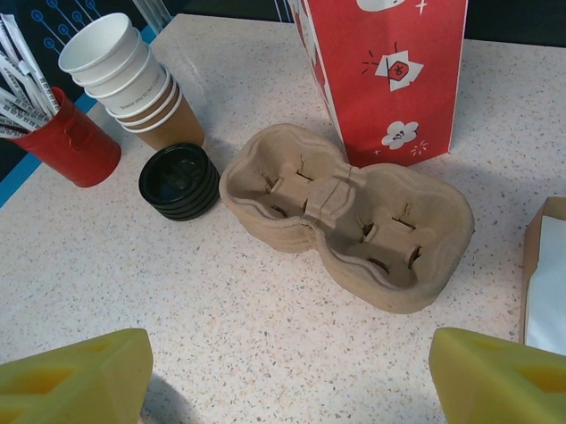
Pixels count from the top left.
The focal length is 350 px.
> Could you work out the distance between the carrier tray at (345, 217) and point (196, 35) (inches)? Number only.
21.7
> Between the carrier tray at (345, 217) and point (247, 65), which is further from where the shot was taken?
point (247, 65)
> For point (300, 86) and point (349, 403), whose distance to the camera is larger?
point (300, 86)
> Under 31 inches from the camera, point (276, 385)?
Yes.
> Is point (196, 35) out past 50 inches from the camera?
No.
